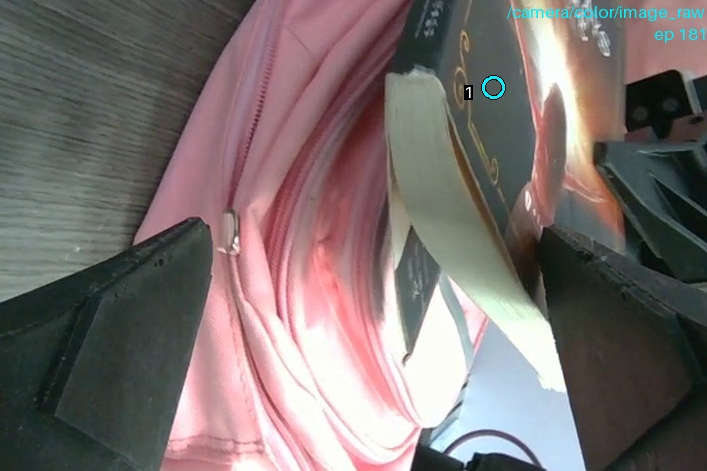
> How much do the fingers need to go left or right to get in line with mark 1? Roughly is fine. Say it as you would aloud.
right by three centimetres
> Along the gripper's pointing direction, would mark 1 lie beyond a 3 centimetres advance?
no
